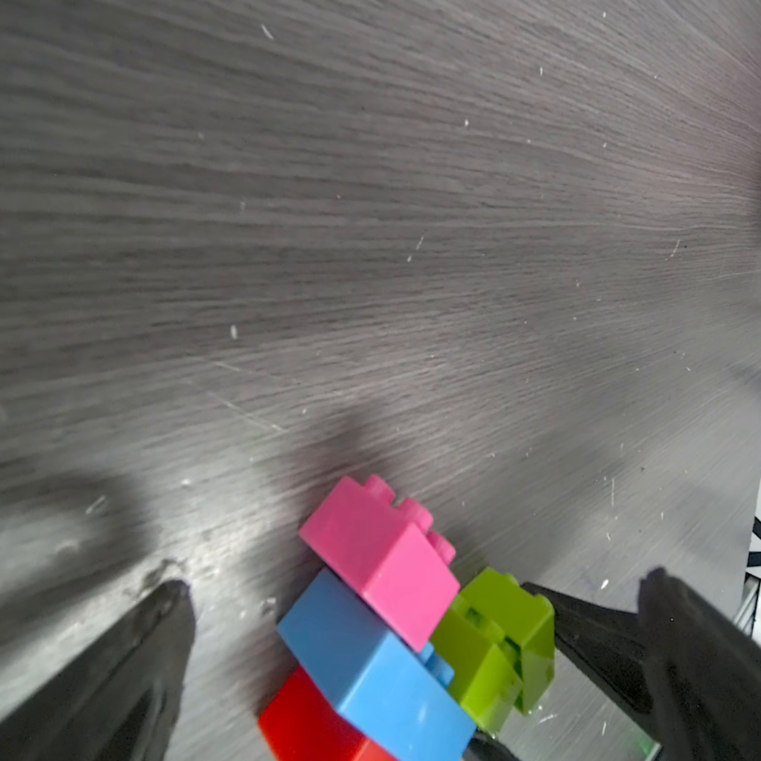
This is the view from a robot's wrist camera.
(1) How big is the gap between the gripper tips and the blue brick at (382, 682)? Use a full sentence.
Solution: The gap between the jaw tips and the blue brick at (382, 682) is about 32 mm.
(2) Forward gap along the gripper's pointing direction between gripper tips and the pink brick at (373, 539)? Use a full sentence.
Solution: Looking down the gripper's axis, the fingertips are behind the pink brick at (373, 539) by 21 mm.
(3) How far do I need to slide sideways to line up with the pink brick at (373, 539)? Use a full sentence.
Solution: The side offset from the fingertips to the pink brick at (373, 539) works out to 9 mm left.
